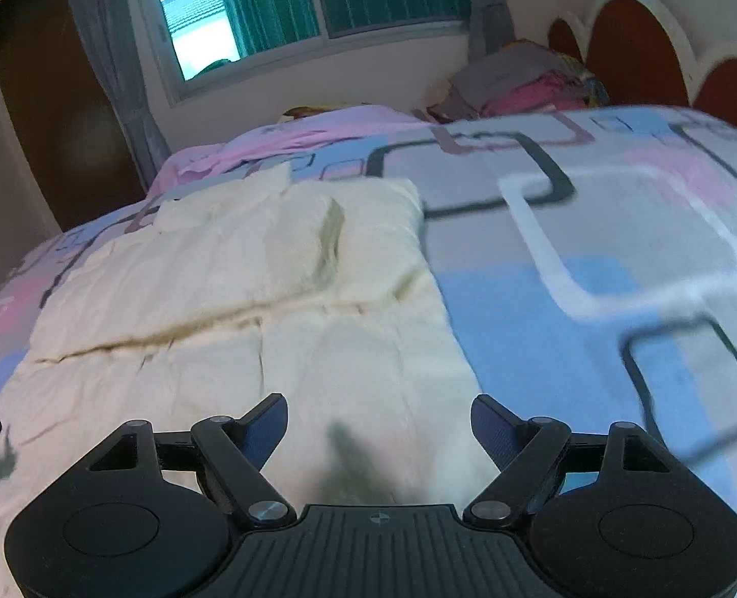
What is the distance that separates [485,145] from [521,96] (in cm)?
86.2

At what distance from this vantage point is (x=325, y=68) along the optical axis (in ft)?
5.15

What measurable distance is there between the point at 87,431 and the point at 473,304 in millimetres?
310

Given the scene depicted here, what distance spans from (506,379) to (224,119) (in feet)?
6.30

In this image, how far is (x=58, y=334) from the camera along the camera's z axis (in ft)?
1.09

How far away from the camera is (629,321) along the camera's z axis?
21.9 cm

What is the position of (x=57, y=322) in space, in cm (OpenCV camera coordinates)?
(-38.0, 2.5, 34.7)

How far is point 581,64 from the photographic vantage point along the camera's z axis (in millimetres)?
1150

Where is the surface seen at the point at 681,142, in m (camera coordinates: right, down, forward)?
(0.506, -0.263, 0.421)

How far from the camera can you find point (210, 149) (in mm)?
1109

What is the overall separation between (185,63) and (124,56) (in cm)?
34.3

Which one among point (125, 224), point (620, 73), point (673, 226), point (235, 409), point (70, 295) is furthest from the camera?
point (620, 73)

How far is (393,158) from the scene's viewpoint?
507 millimetres

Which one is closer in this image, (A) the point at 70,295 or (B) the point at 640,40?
(A) the point at 70,295

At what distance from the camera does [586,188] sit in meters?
0.36

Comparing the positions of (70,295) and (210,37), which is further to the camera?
(210,37)

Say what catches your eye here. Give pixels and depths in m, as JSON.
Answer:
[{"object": "scalloped headboard", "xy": [635, 55], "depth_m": 0.865}, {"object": "pink blanket", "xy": [319, 126], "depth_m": 0.779}]

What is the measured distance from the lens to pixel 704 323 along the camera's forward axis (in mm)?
196
